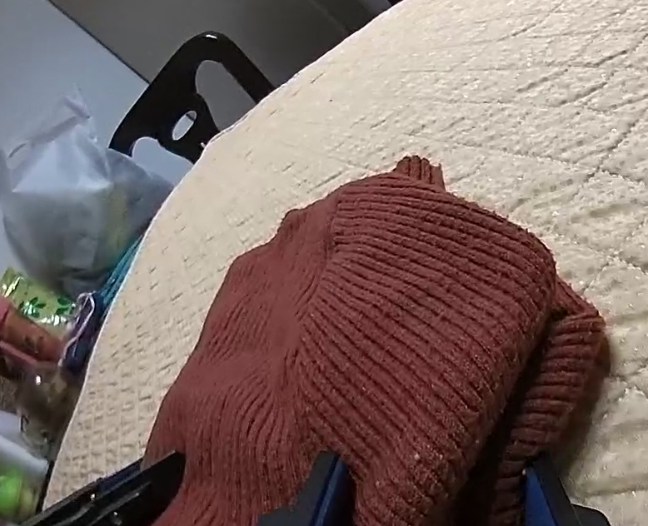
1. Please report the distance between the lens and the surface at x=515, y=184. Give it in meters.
0.183
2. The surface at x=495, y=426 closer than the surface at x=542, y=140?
yes
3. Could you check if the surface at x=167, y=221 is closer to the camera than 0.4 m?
no
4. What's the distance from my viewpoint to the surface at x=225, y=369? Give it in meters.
0.196
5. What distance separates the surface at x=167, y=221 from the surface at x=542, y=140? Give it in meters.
0.620
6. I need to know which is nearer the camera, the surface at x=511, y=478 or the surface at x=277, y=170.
surface at x=511, y=478
